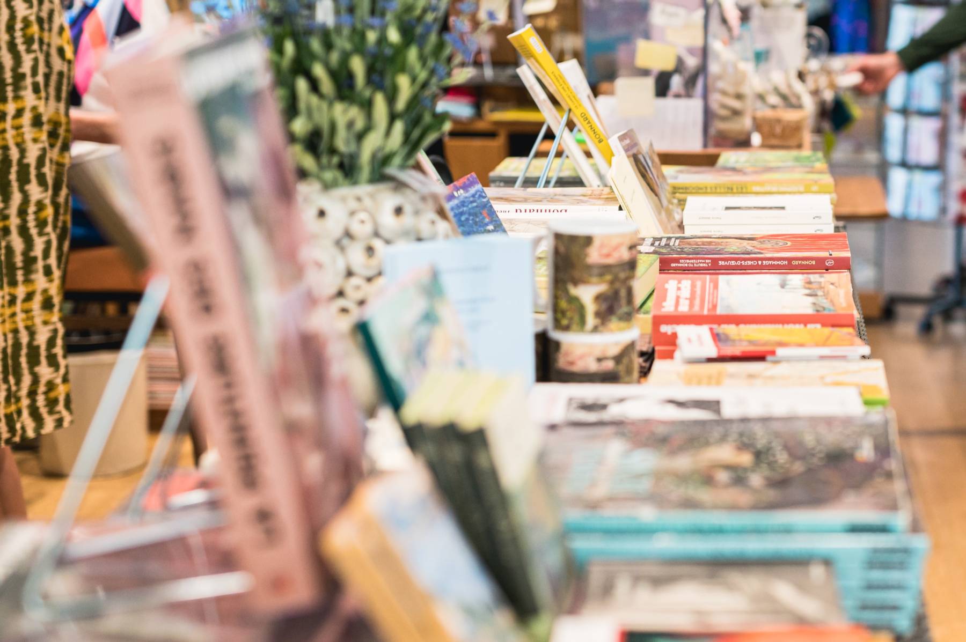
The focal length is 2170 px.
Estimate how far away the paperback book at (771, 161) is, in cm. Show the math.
Edge pixels: (718, 159), (826, 160)
Actual size ≈ 16.3 cm
Size in the image = sqrt((826 - 718)^2 + (160 - 159)^2) = 108 px
Depth = focal length * actual size / size in the image = 2170 * 16.3 / 108 = 327.5 cm
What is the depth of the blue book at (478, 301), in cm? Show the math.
Edge pixels: (385, 281), (533, 281)
Actual size ≈ 11.9 cm
Size in the image = 533 - 385 = 148 px
Depth = focal length * actual size / size in the image = 2170 * 11.9 / 148 = 174.5 cm
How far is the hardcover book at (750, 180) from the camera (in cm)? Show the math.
Edge pixels: (667, 181), (834, 181)
Actual size ≈ 21.5 cm
Size in the image = 834 - 667 = 167 px
Depth = focal length * actual size / size in the image = 2170 * 21.5 / 167 = 279.4 cm
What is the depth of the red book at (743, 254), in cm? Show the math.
Edge pixels: (639, 251), (849, 249)
Actual size ≈ 21.2 cm
Size in the image = sqrt((849 - 639)^2 + (251 - 249)^2) = 210 px
Depth = focal length * actual size / size in the image = 2170 * 21.2 / 210 = 219.1 cm
